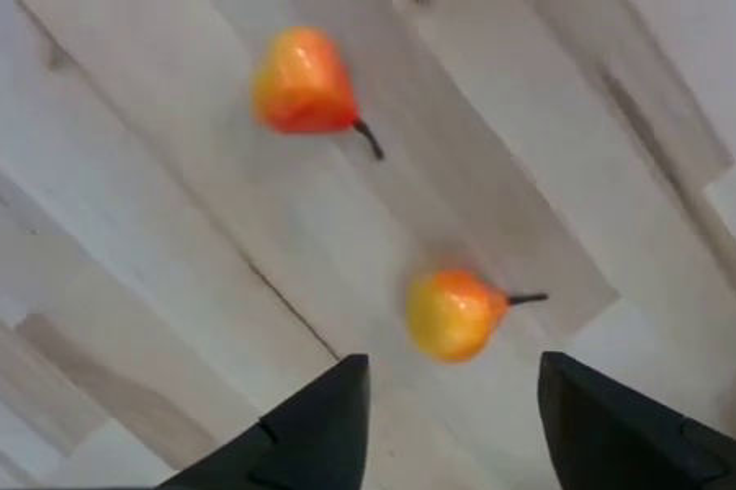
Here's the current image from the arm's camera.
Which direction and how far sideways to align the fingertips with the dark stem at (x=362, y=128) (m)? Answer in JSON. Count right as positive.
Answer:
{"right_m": -0.029}
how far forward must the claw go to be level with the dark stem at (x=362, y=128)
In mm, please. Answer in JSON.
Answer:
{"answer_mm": 85}
